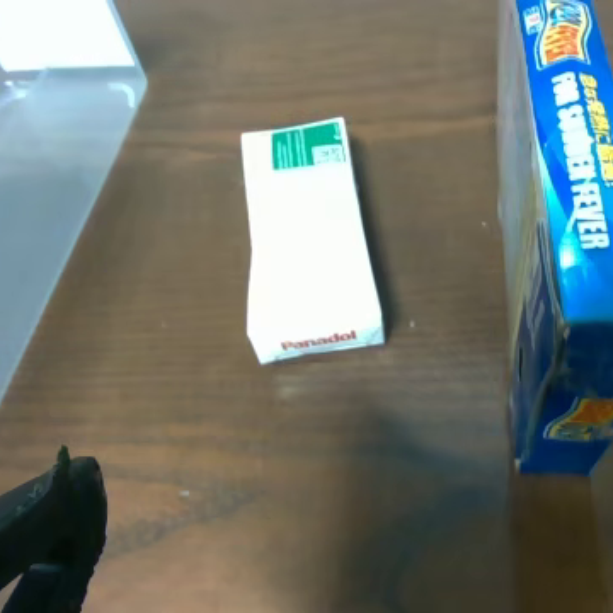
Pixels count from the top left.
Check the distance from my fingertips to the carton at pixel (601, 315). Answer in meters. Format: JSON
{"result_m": 0.06}
